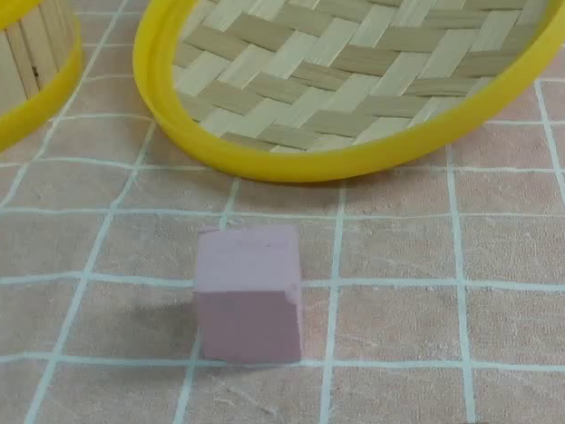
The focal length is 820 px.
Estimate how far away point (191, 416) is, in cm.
27.5
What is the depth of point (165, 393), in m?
0.282
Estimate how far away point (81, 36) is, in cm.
49.1
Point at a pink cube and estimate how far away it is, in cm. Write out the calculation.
Location: (249, 258)
Endpoints: (248, 229), (248, 363)
Size in pixels = 363 − 229 = 134 px
Physical size ≈ 4.7 cm
Distance from the camera = focal length × physical size / size in pixels = 820 × 4.7 / 134 = 28.8 cm
